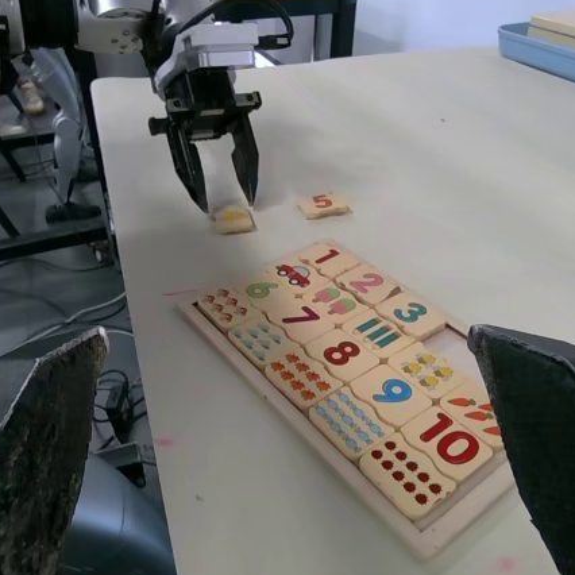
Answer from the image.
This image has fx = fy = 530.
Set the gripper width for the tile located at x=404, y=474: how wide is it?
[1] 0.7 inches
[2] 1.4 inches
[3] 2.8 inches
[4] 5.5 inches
[2]
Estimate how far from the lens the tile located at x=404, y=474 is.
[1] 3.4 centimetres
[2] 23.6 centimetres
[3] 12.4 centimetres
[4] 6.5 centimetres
[2]
